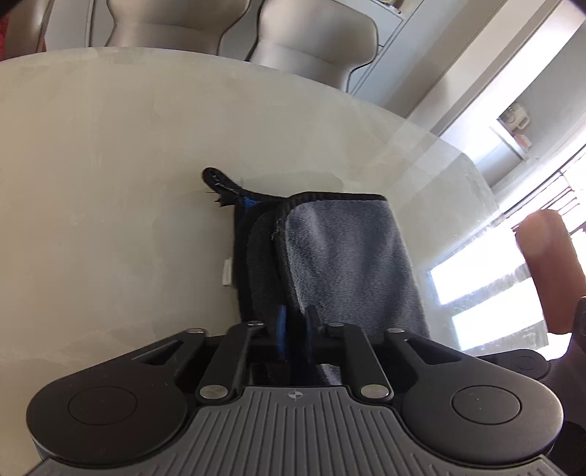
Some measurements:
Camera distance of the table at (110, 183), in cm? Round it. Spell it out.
sixteen centimetres
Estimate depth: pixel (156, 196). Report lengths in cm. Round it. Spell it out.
seventeen centimetres
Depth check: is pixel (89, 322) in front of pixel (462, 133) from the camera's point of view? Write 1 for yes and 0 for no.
1
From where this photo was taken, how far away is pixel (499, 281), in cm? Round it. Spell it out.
thirty-three centimetres
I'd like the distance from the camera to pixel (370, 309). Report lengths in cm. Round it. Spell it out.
nineteen centimetres
